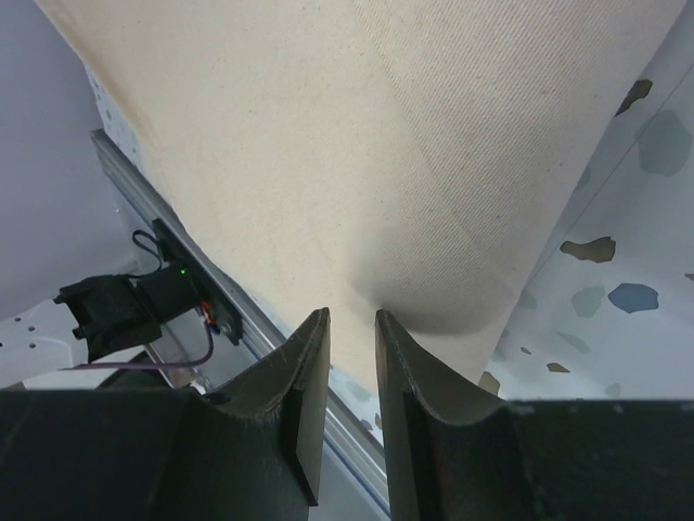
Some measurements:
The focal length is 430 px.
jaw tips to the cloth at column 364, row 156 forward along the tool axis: 1.0 inches
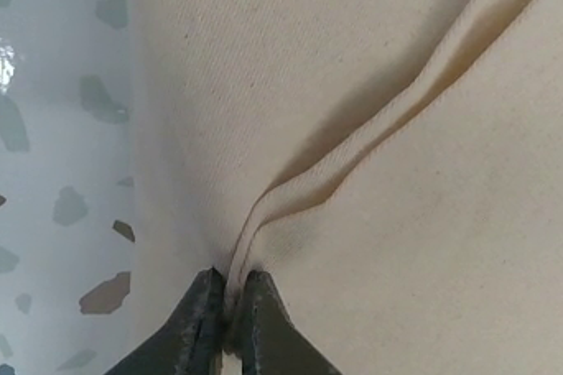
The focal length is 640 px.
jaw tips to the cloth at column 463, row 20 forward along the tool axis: 3.1 inches
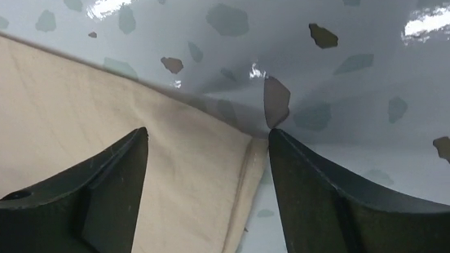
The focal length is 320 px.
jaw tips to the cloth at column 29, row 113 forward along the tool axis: 1.8 inches
